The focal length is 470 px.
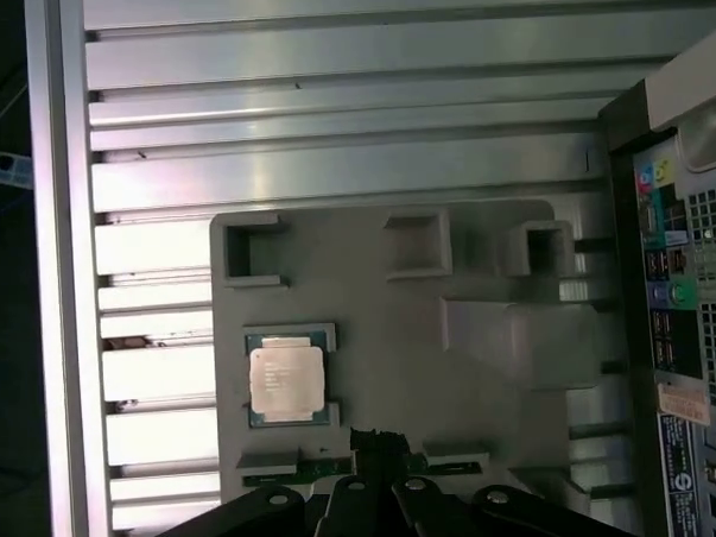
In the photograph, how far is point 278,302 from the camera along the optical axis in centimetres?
28.9

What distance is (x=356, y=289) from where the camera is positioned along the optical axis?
29.2 centimetres

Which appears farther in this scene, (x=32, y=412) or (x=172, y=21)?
(x=32, y=412)

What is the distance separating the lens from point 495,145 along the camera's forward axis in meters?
0.31

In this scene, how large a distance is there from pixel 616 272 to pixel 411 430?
167mm

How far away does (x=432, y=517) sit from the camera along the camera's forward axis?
0.10 metres

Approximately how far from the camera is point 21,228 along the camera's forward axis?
3.484ft

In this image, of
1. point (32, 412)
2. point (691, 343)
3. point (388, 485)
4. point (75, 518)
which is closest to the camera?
point (388, 485)

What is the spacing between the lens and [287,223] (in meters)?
0.29

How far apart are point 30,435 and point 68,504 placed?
994 mm

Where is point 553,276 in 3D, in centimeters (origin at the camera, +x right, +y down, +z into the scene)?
(12.4, 0.5, 30.0)

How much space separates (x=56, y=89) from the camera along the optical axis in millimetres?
297

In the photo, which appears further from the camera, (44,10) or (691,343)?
(44,10)

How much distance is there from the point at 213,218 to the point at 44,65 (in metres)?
0.15

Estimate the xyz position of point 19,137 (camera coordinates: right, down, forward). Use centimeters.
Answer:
(-79.3, -30.8, 107.6)

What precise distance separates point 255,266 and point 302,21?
0.16m

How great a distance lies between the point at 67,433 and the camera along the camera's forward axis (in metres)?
0.28

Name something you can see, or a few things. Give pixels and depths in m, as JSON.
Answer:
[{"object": "cpu", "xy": [287, 377], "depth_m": 0.273}, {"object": "grey fixture tray", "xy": [362, 315], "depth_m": 0.291}]
